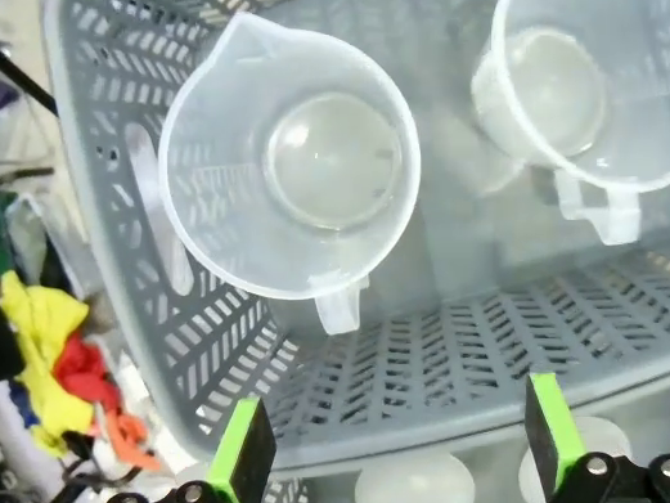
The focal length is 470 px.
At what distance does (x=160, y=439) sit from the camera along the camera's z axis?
4.321 feet

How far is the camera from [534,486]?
0.270 m

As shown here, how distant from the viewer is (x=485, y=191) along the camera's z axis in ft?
0.844

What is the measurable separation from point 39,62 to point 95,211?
1463 millimetres

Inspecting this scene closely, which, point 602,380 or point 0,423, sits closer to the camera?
point 602,380

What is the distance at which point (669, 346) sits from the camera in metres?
0.146

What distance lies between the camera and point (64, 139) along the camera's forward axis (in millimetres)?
162

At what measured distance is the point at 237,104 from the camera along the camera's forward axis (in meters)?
0.212

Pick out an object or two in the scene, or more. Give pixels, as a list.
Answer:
- grey mesh basket (453, 364)

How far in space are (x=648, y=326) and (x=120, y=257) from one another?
8.75 inches

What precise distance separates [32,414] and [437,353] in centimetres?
150.0

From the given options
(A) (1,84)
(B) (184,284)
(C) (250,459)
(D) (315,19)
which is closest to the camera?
(C) (250,459)

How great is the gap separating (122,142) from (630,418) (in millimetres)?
354

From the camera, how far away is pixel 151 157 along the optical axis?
0.210 meters

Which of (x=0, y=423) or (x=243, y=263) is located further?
(x=0, y=423)

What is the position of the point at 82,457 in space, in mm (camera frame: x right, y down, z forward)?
(-803, 639, 1226)

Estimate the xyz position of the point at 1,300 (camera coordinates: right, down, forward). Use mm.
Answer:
(-1006, 136, 1153)

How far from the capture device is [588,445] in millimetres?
248
